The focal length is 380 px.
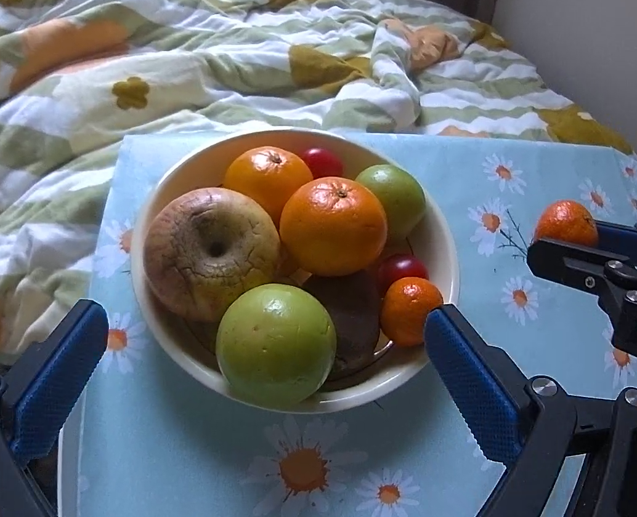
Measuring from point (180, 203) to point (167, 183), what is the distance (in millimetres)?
61

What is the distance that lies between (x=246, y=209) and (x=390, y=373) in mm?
113

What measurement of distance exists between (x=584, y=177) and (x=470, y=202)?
0.208m

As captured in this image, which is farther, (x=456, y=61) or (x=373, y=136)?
(x=456, y=61)

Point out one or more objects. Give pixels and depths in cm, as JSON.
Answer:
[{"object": "green apple", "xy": [275, 343], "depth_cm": 14.3}, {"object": "small mandarin", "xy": [411, 309], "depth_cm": 19.0}, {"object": "bowl", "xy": [446, 245], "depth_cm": 23.9}, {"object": "wrinkled apple", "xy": [212, 251], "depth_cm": 17.7}]

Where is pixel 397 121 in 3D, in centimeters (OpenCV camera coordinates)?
(13.0, -21.3, 57.0)

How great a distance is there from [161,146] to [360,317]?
0.717ft

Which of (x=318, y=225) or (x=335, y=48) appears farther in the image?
(x=335, y=48)

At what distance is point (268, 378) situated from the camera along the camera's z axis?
14.4cm

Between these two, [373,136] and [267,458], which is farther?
[373,136]

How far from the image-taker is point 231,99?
605 millimetres

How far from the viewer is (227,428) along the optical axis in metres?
0.190

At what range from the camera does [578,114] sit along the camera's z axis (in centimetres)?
64.7

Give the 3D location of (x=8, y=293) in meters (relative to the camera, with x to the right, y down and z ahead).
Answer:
(-0.388, 0.064, 0.366)

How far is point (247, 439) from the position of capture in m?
0.189

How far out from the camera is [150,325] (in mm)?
176

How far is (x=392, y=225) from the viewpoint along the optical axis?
0.745 feet

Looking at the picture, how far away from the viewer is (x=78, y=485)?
0.147 meters
